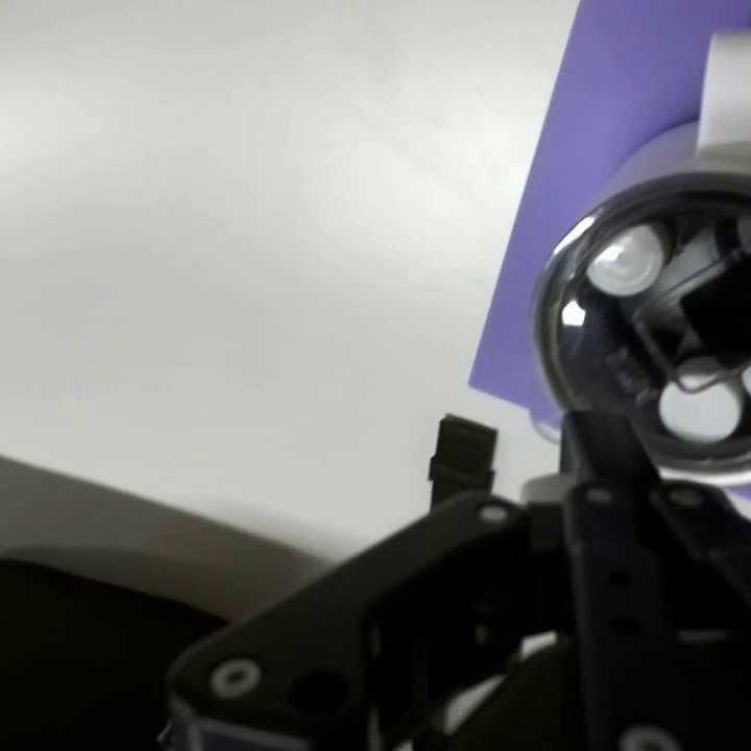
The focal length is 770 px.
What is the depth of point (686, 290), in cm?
19.1
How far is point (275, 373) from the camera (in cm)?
37.5
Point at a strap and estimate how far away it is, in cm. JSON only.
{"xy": [461, 473], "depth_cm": 36.1}
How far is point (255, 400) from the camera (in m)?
0.387
